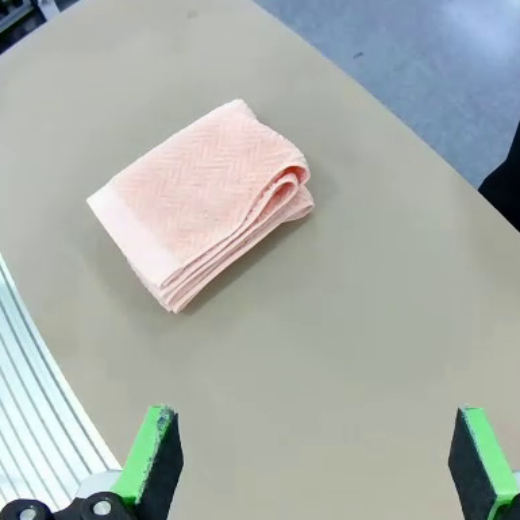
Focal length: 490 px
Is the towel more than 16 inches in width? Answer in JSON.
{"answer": false}
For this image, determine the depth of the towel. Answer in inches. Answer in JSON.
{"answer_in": 23.5}
